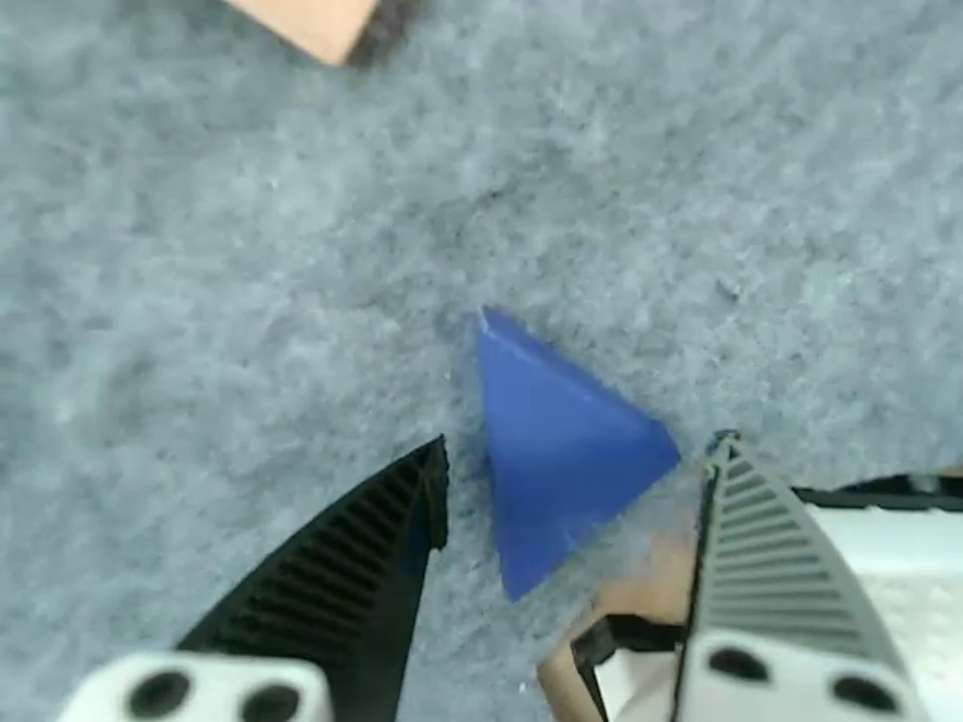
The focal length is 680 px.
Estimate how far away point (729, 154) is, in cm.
10.0
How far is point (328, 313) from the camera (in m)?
0.11
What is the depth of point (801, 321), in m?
0.12
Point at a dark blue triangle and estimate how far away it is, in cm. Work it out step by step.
Position in the image: (558, 450)
Edges: (486, 455), (673, 437)
Span in pixels = sqrt((673 - 486)^2 + (455 - 437)^2) = 188 px
True span ≈ 3.3 cm
Distance = focal length * true span / span in pixels = 680 * 3.3 / 188 = 11.9 cm
